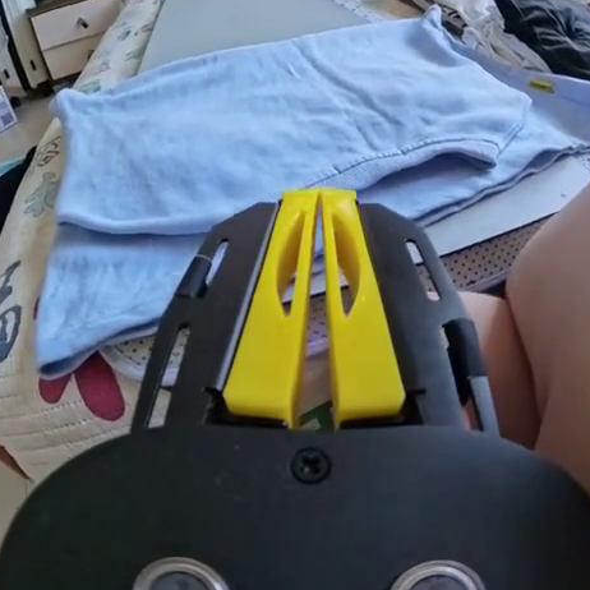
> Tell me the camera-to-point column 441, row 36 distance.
38.6cm
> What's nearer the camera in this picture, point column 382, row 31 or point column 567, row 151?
point column 567, row 151
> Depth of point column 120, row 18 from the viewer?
78.4cm
